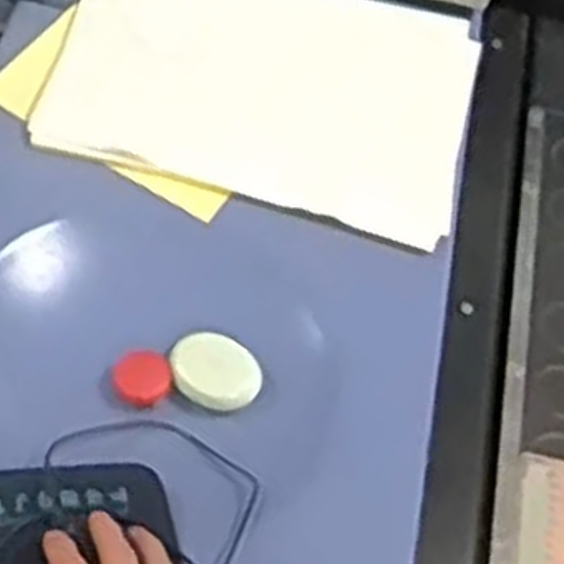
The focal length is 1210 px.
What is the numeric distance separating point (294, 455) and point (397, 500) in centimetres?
7.0

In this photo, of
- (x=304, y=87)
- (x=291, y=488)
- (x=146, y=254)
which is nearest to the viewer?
(x=291, y=488)

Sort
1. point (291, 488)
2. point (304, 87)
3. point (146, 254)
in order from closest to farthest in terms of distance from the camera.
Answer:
point (291, 488) → point (146, 254) → point (304, 87)

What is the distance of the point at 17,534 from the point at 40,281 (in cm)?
19.6

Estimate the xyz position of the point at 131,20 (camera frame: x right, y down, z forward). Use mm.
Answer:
(-118, -204, 949)

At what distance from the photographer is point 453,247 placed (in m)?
0.88

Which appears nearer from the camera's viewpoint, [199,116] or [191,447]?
[191,447]

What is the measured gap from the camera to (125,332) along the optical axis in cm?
81.2

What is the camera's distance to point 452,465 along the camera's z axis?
770mm

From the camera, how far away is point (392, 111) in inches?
37.32

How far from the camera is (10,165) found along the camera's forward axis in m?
0.85

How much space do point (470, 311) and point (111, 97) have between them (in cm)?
30.4

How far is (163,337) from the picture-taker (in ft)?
2.67

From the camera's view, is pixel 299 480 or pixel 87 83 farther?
pixel 87 83

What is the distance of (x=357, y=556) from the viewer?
0.72 m

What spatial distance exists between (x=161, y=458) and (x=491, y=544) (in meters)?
0.21

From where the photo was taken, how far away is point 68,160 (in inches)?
34.10

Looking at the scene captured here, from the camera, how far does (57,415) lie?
2.505 feet

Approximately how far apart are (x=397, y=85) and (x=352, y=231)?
0.15m

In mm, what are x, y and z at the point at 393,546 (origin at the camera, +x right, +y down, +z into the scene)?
(67, 160, 732)

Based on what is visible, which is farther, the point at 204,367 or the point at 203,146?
the point at 203,146

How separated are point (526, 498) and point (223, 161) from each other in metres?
0.32

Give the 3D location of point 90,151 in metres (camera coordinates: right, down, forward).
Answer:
(-0.138, -0.094, 0.868)
